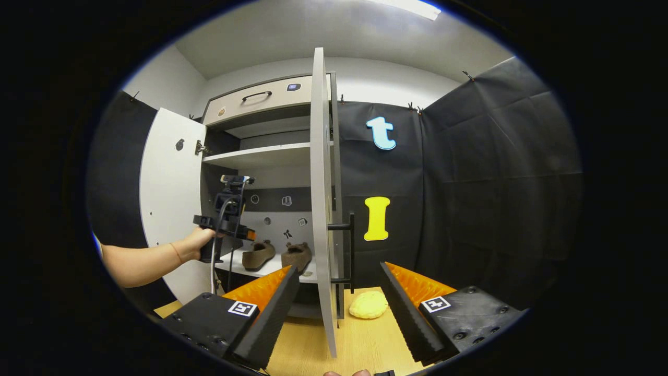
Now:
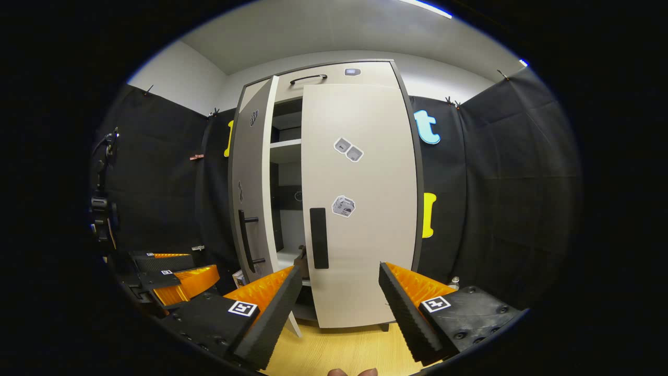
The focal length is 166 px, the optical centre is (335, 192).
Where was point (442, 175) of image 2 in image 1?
[395, 179]
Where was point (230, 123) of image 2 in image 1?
hidden
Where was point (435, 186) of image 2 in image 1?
[387, 190]
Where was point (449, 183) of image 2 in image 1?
[403, 187]
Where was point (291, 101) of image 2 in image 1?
[242, 116]
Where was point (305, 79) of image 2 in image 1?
[254, 95]
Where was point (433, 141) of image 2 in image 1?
[388, 147]
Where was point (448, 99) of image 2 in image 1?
[410, 105]
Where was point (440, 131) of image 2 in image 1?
[397, 137]
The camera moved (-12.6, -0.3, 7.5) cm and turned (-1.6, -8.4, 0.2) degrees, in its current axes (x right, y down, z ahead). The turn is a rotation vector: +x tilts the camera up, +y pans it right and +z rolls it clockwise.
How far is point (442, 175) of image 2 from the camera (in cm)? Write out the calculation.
In image 1: (395, 179)
Lens distortion: too large to triangulate
Depth ≈ 90.6 cm
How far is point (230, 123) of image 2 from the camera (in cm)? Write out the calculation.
In image 1: hidden, so can't triangulate
Depth ≈ 92.7 cm
